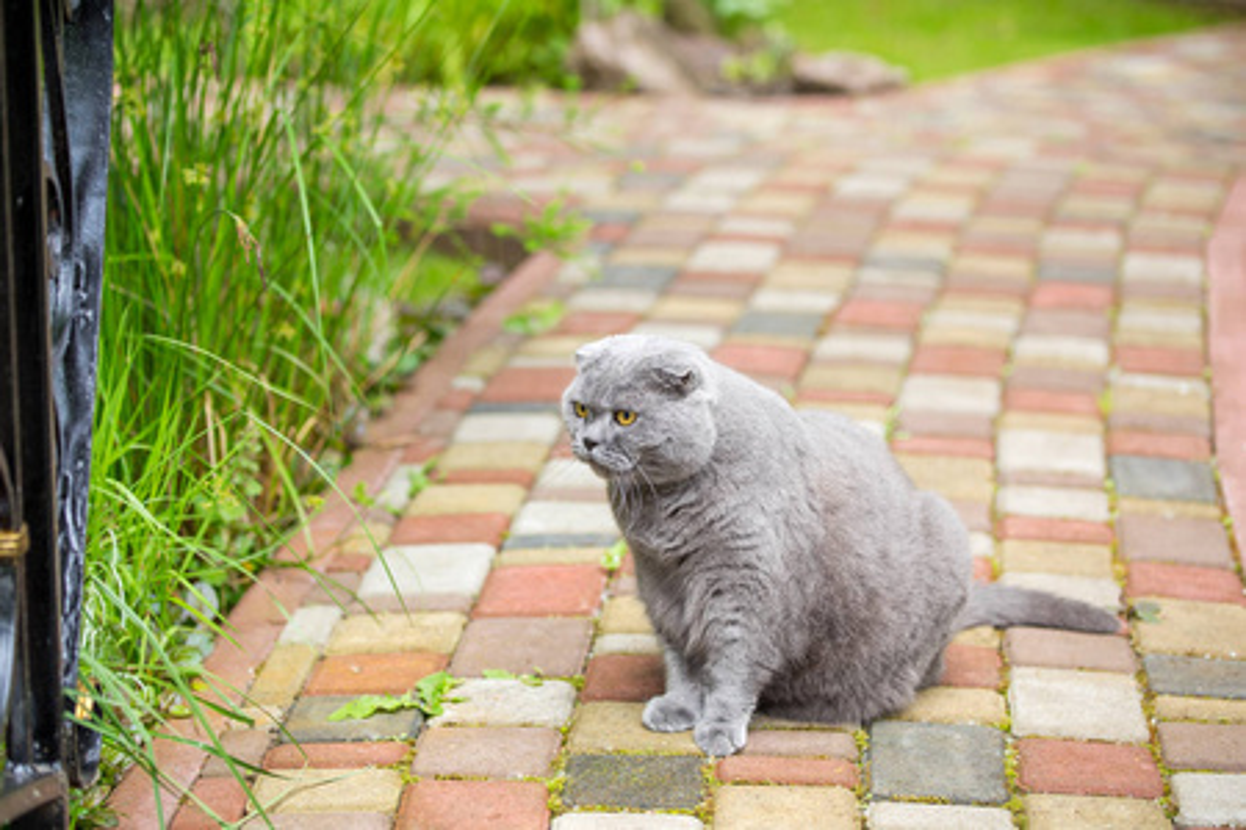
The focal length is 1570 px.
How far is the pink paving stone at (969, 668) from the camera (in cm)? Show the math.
Edges: (943, 666), (1000, 666)
Actual size: about 11.6 cm
Size in the image = 1000 - 943 = 57 px
Depth = focal length * actual size / size in the image = 1570 * 11.6 / 57 = 319.5 cm
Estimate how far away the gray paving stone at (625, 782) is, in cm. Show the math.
Edges: (565, 780), (705, 784)
Actual size: about 24.4 cm
Size in the image = sqrt((705 - 565)^2 + (784 - 780)^2) = 140 px
Depth = focal length * actual size / size in the image = 1570 * 24.4 / 140 = 273.6 cm
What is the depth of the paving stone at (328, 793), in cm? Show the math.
Edges: (253, 791), (401, 789)
Actual size: about 25.4 cm
Size in the image = sqrt((401 - 253)^2 + (791 - 789)^2) = 148 px
Depth = focal length * actual size / size in the image = 1570 * 25.4 / 148 = 269.4 cm
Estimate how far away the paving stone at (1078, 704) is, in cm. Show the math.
Edges: (1008, 701), (1142, 707)
Actual size: about 25.6 cm
Size in the image = sqrt((1142 - 1008)^2 + (707 - 701)^2) = 134 px
Depth = focal length * actual size / size in the image = 1570 * 25.6 / 134 = 299.9 cm
